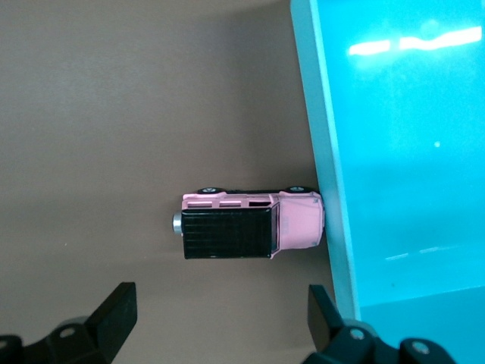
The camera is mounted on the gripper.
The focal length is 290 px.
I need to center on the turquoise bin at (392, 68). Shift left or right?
right
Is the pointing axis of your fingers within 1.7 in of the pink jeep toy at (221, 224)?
yep
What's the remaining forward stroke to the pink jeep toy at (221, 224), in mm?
73 mm
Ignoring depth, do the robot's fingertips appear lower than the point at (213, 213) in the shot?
yep
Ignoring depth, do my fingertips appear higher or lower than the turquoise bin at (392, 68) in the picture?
lower
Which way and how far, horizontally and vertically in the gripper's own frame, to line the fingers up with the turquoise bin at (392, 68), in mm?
right: 142 mm / up: 149 mm
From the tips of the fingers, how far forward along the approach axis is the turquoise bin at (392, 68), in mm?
107 mm
